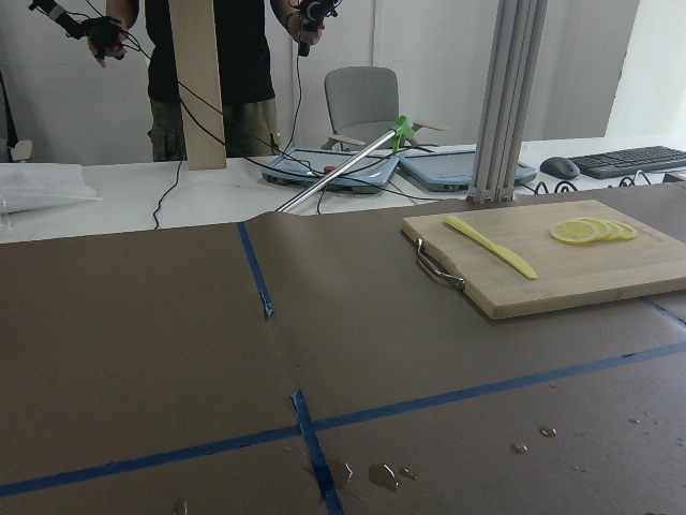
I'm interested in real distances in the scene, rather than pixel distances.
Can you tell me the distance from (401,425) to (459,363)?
0.095 m

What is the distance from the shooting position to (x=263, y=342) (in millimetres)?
459

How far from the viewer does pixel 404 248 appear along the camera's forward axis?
0.641m

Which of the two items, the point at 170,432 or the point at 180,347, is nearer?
the point at 170,432

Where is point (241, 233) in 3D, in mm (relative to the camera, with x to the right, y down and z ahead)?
(-136, -36, 668)

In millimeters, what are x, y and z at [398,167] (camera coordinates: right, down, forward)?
(140, -237, 1276)

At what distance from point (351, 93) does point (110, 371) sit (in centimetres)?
199.6

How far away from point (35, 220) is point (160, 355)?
0.677 m

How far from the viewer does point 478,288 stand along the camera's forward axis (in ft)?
1.715

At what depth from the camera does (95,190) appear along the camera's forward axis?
1.092 metres

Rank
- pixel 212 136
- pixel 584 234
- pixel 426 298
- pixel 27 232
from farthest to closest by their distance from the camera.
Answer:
1. pixel 212 136
2. pixel 27 232
3. pixel 584 234
4. pixel 426 298

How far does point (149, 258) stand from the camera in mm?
599

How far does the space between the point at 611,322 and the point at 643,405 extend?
0.121 meters

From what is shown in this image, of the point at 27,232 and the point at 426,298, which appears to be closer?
the point at 426,298

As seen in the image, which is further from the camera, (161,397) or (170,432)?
(161,397)

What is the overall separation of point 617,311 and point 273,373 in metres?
0.362

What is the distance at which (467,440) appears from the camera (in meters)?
0.361

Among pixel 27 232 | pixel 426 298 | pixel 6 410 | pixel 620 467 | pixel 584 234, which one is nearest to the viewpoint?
pixel 620 467

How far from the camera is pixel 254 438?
0.358 m

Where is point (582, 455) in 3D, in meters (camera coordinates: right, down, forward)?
(0.169, 0.138, 0.351)

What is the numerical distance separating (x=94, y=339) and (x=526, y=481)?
0.378 meters

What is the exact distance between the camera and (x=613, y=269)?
56.9 cm

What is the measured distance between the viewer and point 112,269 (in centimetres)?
57.2
